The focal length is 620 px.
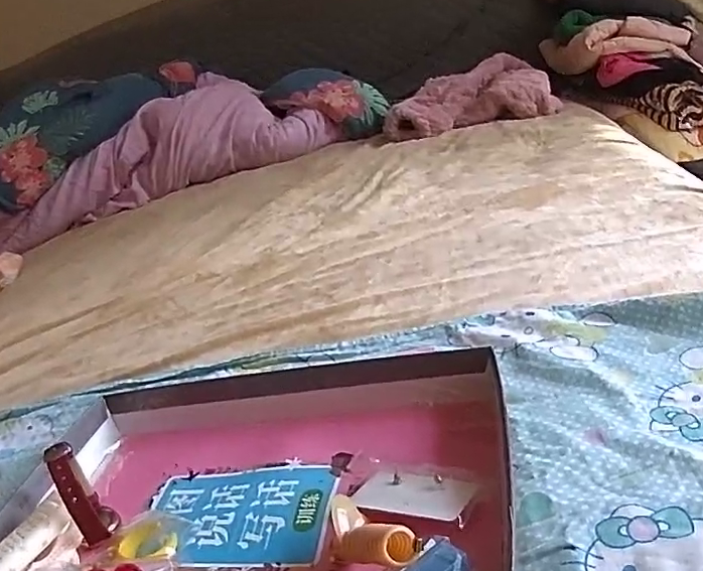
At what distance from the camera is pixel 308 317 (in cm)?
58.4

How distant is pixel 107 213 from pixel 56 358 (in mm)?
957

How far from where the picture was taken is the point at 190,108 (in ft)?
4.905

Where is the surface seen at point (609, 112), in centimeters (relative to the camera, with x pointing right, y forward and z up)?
(66.8, 148.1, 48.0)

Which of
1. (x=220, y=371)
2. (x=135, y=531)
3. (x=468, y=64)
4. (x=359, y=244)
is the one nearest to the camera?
(x=135, y=531)

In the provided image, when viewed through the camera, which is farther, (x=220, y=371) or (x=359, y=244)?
(x=359, y=244)

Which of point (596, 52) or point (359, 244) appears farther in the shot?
point (596, 52)

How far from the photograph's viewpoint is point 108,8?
2124 millimetres

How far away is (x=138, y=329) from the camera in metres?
0.661

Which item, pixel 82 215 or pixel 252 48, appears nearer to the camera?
pixel 82 215

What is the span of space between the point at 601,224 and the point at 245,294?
41.8 centimetres

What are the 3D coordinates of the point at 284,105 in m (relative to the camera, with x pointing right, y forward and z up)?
(-0.161, 1.563, 0.475)

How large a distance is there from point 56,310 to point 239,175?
2.425 feet

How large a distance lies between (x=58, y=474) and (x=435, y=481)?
0.207m

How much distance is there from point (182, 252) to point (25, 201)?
28.04 inches

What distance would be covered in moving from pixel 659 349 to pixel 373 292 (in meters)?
0.291

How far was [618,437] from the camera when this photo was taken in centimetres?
32.9

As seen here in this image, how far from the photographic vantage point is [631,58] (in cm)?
139.8

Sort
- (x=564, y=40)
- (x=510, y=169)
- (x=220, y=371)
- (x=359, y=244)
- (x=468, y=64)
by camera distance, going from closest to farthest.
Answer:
1. (x=220, y=371)
2. (x=359, y=244)
3. (x=510, y=169)
4. (x=564, y=40)
5. (x=468, y=64)

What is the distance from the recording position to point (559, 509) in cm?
28.4

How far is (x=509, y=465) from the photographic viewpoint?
275mm

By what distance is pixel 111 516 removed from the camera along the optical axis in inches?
13.58

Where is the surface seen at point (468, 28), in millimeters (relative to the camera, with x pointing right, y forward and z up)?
(383, 1855, 841)
